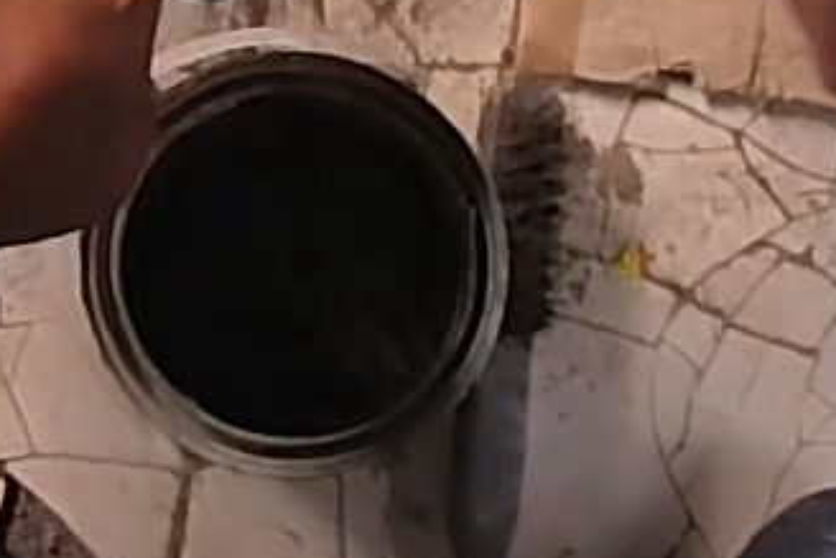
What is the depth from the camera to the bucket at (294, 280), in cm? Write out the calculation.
Edges: (274, 32), (274, 475)
Actual size across the line of sight ~ 18.2 cm
Apparent size = 475 - 32 = 443 px
Focal length ~ 1440 px
Distance from the camera = focal length * actual size / apparent size = 1440 * 18.2 / 443 = 59.2 cm
